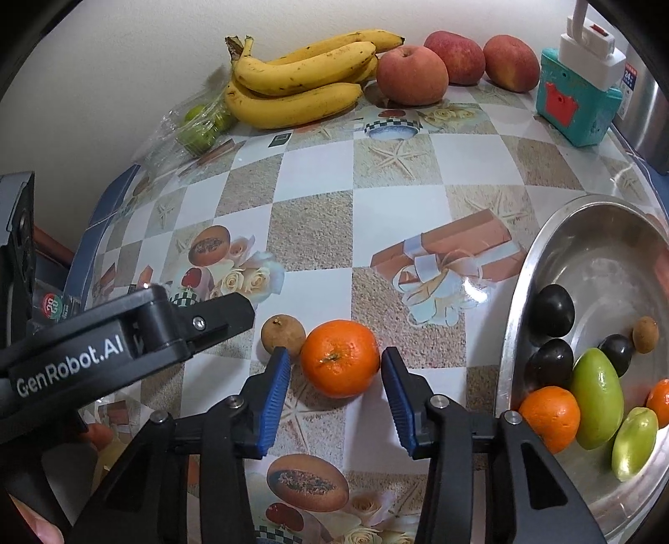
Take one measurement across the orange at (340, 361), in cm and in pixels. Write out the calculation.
Actual size ≈ 3.9 cm
Opposite edges: (340, 319), (340, 399)
Apparent size = 399 − 319 = 80 px
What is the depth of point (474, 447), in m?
0.06
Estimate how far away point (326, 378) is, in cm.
11.2
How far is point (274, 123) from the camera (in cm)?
23.0
